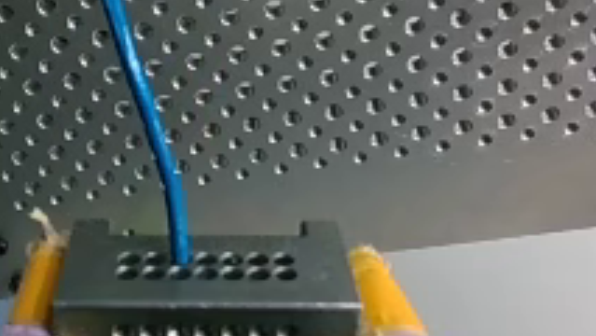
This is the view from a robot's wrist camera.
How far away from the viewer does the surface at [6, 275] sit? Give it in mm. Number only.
466
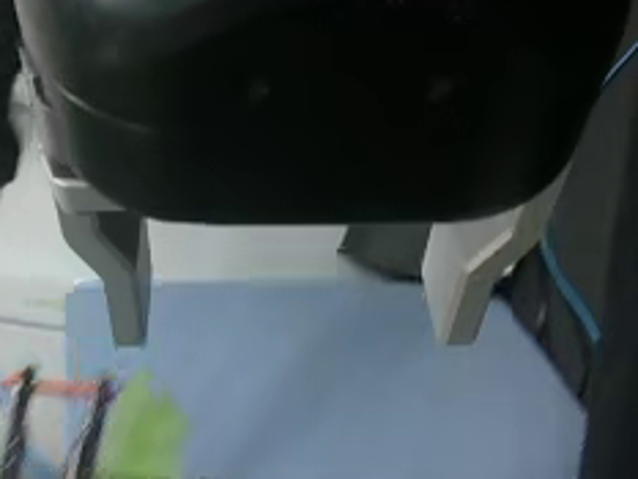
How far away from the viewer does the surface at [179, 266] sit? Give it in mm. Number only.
1289
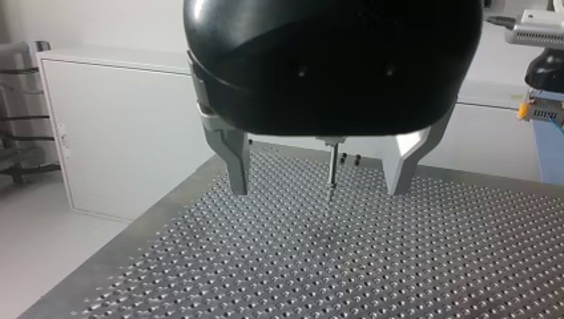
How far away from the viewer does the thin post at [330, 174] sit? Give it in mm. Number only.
718
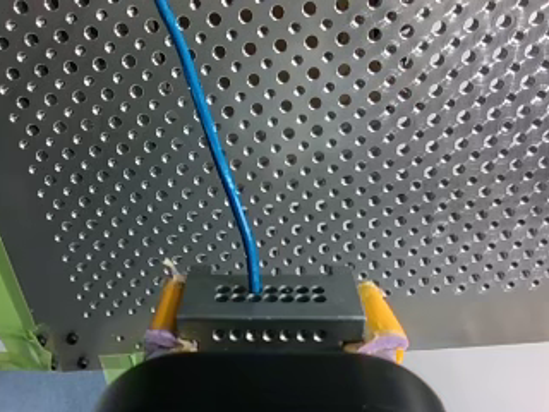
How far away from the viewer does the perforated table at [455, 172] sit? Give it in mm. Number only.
383
